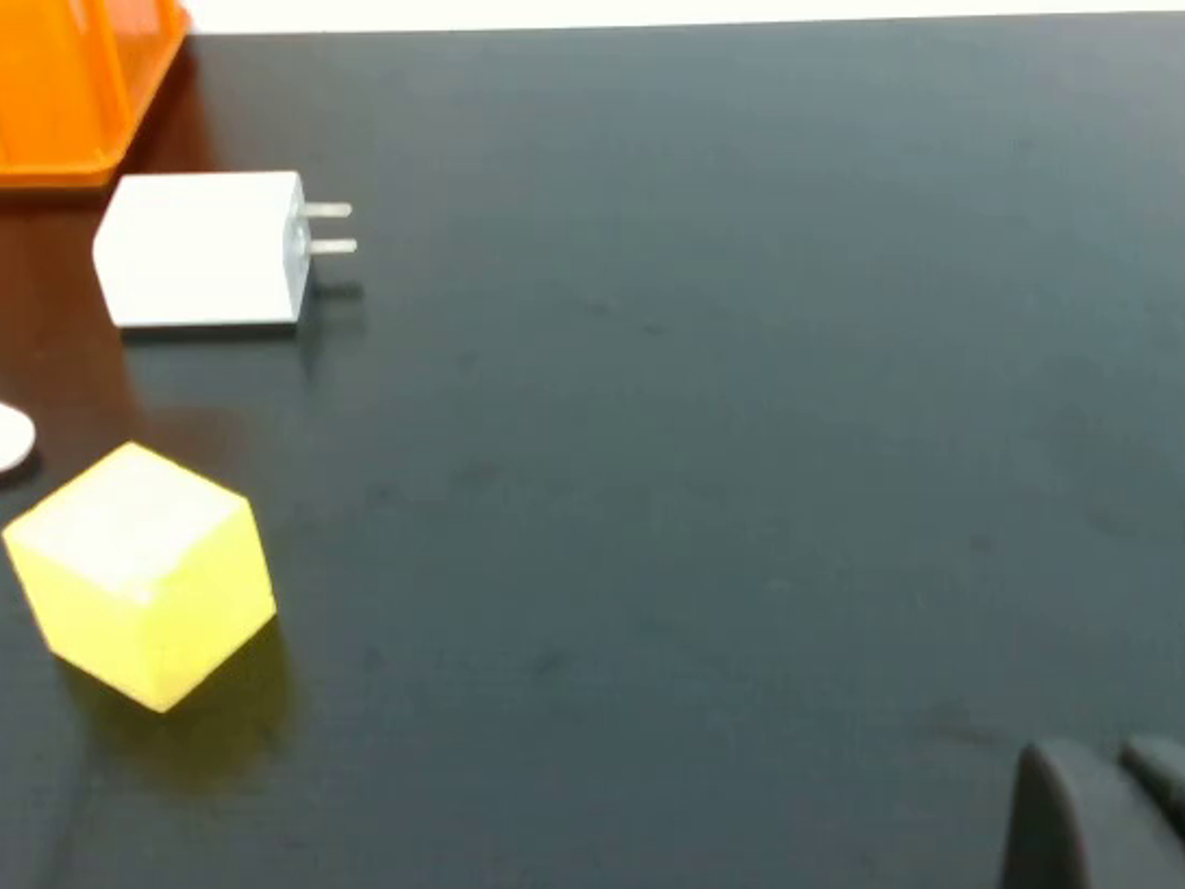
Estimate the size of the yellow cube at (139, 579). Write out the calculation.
Physical span ≈ 5.6 cm
Edge pixels: (48, 645), (246, 504)
Span in the image = √((246 − 48)² + (645 − 504)²) = 243 px
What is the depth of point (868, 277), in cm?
41.5
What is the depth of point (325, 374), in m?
0.377
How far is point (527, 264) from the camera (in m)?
0.422
